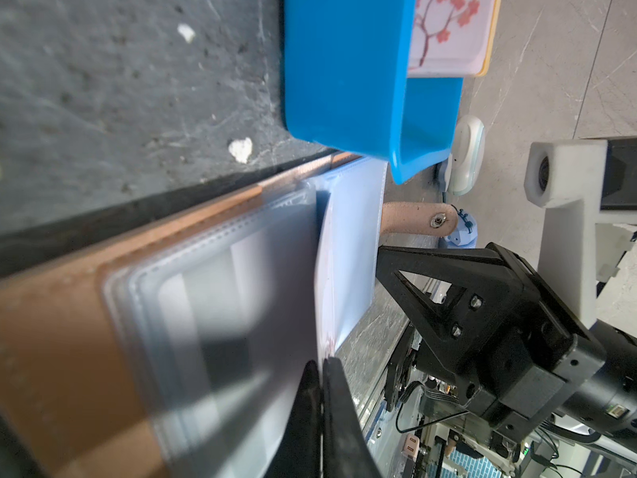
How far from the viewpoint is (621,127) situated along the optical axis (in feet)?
1.43

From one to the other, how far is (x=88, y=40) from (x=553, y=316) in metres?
0.19

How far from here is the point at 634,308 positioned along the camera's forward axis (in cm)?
47.9

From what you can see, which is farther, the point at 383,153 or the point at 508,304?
the point at 508,304

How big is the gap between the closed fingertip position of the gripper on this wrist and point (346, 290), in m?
0.05

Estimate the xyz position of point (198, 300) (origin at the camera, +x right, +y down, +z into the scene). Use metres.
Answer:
(-0.030, 0.014, 0.068)

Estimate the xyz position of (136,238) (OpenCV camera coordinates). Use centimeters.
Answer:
(-3.7, 0.0, 5.5)

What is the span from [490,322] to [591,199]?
0.235 feet

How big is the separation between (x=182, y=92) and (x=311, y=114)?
33 mm

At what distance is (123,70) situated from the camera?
0.159 feet

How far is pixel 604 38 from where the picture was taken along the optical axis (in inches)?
16.56

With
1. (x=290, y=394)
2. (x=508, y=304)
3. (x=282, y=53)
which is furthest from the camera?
(x=508, y=304)

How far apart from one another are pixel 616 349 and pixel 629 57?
1.819ft

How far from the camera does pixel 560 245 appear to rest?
137 millimetres

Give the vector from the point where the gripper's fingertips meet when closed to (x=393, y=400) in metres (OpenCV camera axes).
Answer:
(0.087, 0.130, 0.222)

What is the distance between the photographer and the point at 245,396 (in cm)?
9.1

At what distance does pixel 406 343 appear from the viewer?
0.33m

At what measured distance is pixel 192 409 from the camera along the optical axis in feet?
0.24

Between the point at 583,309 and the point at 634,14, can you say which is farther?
the point at 634,14

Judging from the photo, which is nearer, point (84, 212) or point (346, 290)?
point (84, 212)

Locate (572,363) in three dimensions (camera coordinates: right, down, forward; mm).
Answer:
(113, 51, 118)

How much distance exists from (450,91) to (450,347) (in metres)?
0.13

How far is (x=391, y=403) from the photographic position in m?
0.32

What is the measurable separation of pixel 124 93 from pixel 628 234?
0.21 meters

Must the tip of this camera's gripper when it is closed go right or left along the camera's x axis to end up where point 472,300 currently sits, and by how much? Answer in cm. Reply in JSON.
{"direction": "right", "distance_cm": 8.7}

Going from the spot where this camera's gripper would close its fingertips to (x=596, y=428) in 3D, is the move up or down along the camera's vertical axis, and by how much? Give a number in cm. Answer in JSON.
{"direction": "down", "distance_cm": 5.1}

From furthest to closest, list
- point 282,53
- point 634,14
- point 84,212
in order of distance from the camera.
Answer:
point 634,14 → point 282,53 → point 84,212
